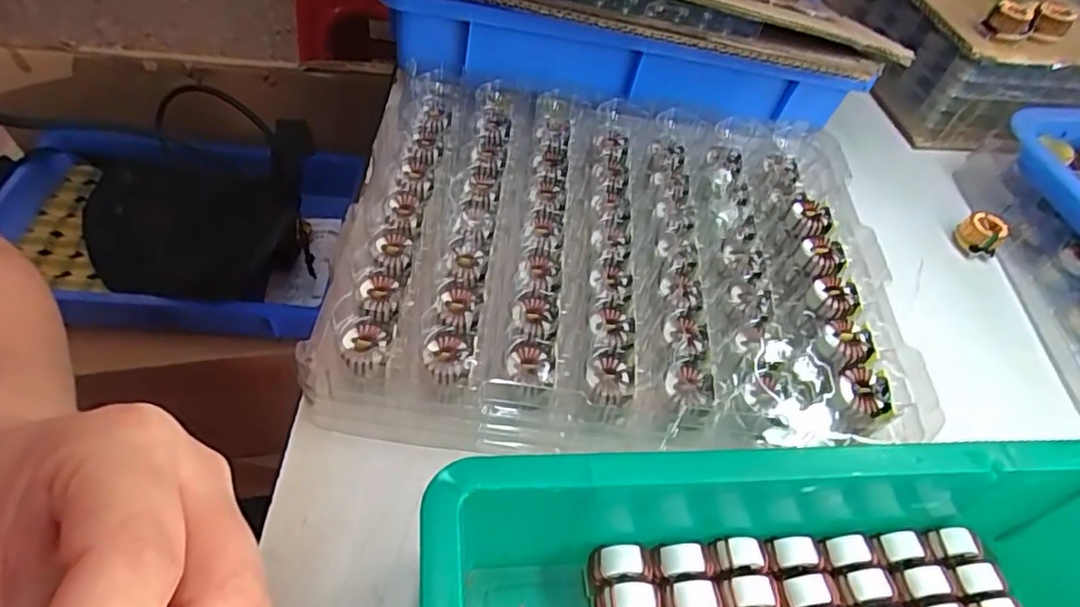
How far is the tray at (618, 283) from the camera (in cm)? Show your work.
Endpoints: (299, 343), (938, 432)
Physical size ≈ 37.6 cm
Apparent size = √((938 - 299)² + (432 - 343)²) = 645 px
Focal length ≈ 620 px
Depth = focal length · physical size / apparent size = 620 · 37.6 / 645 = 36.1 cm
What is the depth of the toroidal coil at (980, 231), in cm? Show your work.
Endpoints: (952, 234), (1008, 234)
Physical size ≈ 4.1 cm
Apparent size = 1008 - 952 = 56 px
Depth = focal length · physical size / apparent size = 620 · 4.1 / 56 = 45.4 cm
